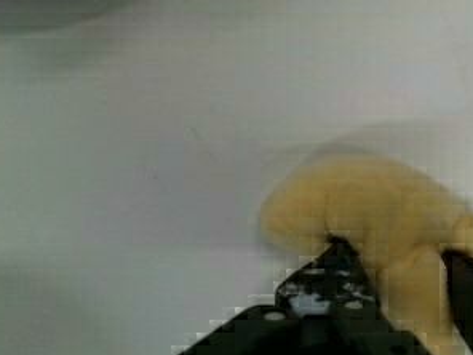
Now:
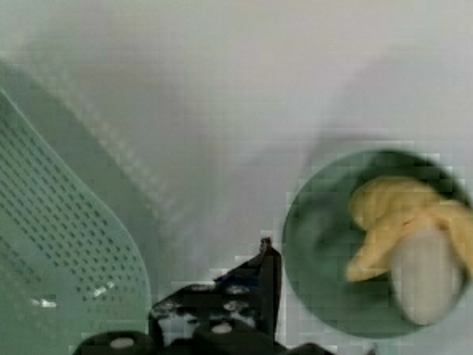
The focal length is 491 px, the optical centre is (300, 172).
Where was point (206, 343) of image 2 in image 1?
on the gripper
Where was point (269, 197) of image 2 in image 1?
out of view
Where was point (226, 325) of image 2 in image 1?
on the gripper
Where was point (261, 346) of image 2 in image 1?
on the gripper
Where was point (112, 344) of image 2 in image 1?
on the gripper
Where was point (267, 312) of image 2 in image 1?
on the gripper
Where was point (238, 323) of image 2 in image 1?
on the gripper
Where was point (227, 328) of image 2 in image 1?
on the gripper
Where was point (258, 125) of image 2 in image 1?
out of view
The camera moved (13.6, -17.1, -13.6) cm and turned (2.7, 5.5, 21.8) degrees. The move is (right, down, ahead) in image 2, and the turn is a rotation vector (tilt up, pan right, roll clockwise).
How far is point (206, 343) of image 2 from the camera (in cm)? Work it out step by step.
Match in image 1: it moves with the camera, so can't triangulate
Depth ≈ 9.7 cm
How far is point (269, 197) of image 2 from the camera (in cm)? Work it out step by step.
Match in image 1: out of view, so can't triangulate
Depth ≈ 33.1 cm
